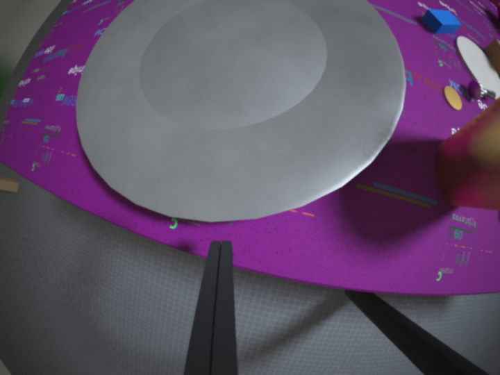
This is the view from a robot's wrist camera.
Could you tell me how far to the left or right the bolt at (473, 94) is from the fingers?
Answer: right by 22.6 centimeters
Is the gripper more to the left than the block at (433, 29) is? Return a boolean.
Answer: true
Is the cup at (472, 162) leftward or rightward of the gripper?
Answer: right
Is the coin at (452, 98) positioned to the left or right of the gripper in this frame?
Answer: right
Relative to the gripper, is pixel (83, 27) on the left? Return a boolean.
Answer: true
